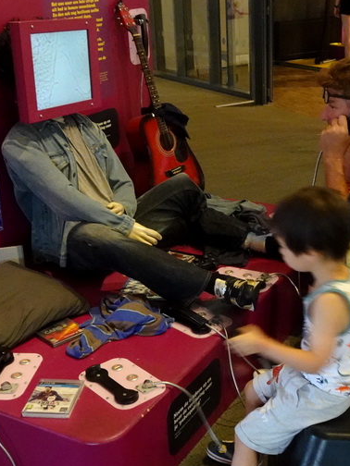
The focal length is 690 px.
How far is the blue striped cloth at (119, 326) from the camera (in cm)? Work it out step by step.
Edge pixels: (66, 352), (172, 319)
Actual size ~ 35.4 cm
Apparent size = sqrt((172 - 66)**2 + (352 - 319)**2) = 111 px
Depth = focal length * actual size / apparent size = 690 * 35.4 / 111 = 220.1 cm
